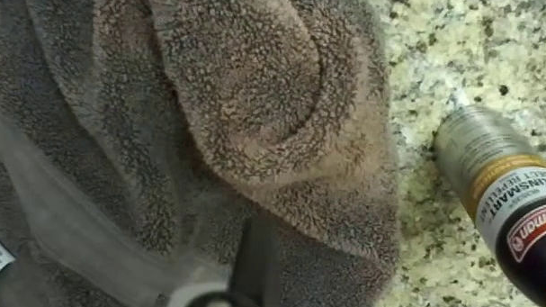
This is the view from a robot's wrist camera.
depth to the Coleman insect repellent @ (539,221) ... 28.9 cm
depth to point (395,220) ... 41.7 cm
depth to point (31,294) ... 40.5 cm
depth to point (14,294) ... 40.9 cm
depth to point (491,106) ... 41.8 cm
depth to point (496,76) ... 40.9 cm
